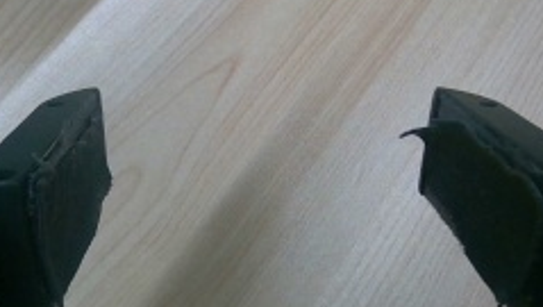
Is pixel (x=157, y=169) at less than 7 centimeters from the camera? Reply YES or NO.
NO.
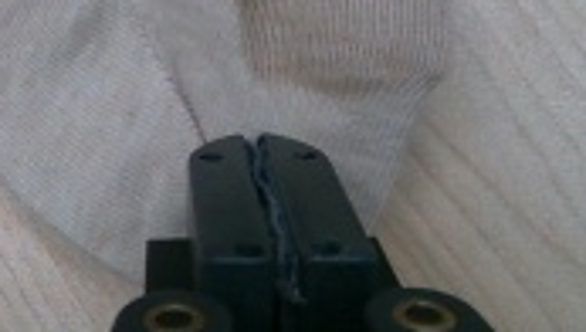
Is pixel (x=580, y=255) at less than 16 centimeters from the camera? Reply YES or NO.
YES.
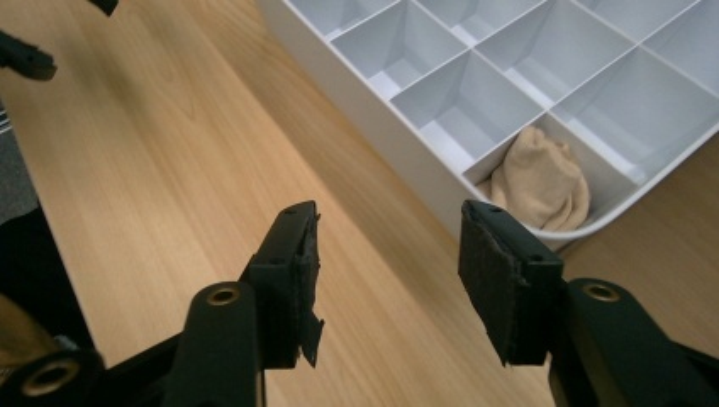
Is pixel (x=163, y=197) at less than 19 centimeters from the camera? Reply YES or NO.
NO.
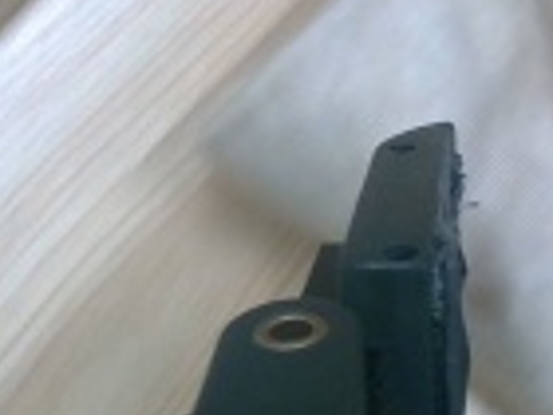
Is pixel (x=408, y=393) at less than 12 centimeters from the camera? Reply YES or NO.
YES.
